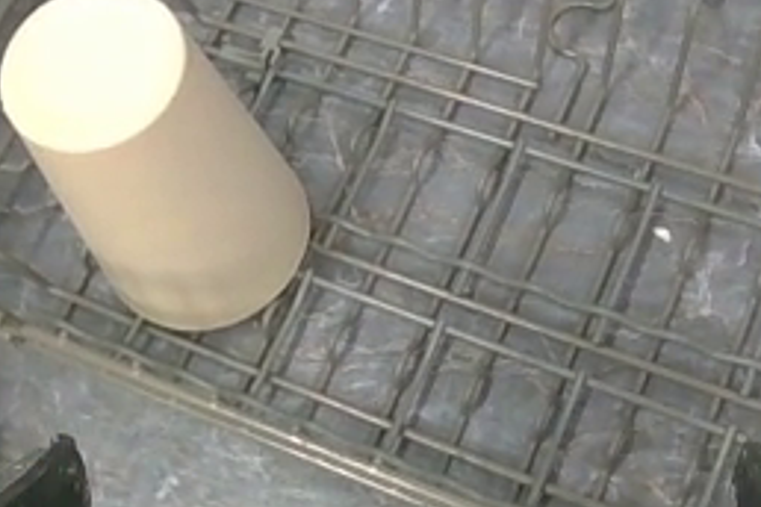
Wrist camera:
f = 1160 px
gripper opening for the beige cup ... 69 mm.
